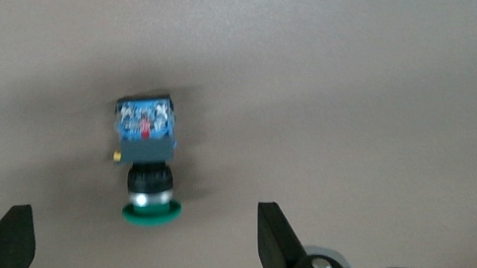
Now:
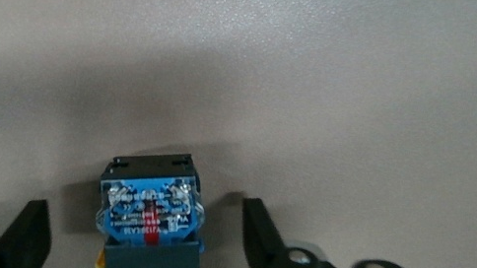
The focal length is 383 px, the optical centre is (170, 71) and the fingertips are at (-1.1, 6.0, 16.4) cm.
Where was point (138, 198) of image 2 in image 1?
[137, 112]
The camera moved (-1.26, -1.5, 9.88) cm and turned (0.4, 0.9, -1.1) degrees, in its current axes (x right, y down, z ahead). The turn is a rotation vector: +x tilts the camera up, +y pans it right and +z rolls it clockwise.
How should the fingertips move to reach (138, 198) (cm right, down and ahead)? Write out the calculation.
In image 1: (137, 112)
Lens distortion: small
Without the rotation = (137, 112) rotated by (-0.4, -0.9, 1.1) degrees = (130, 114)
Disparity in y = 114 - 198 = -84 px
Pixels from centre = 114 - 71 = 43 px
Depth = (focal length · move down - pixels from centre · move ahead) / disparity = (383 · (-1.5) - 43 · 9.88) / (-84) = (-574.5 - 424.84) / (-84) = -999.34 / (-84) = 11.9 cm
Right of the camera = (x - centre x) · depth / focal length = (138 - 170) · 11.9 / 383 = -1.0 cm
Down from the camera = (y - centre y) · depth / focal length = (198 - 71) · 11.9 / 383 = 3.9 cm
Offset = (right, down, depth) - fingertips = (-1.0, 3.9, 11.9) - (-1.1, 6.0, 16.4) = (0.1, -2.1, -4.5) cm
Between the fingers? no
